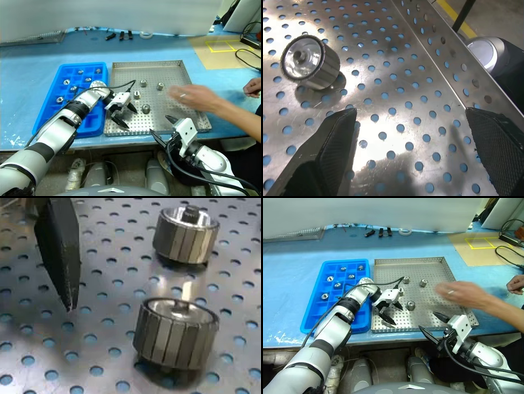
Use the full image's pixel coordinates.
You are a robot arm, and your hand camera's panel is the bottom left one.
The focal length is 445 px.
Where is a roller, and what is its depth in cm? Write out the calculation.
Pixel: (175, 332)
Endpoints: (135, 326), (213, 343)
Size in pixels = sqrt((213 - 135)^2 + (343 - 326)^2) = 80 px
Real size: about 3.5 cm
Depth = focal length * real size / size in pixels = 445 * 3.5 / 80 = 19.5 cm
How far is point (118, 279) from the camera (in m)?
0.254
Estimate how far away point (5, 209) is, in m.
0.304
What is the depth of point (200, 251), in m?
0.249
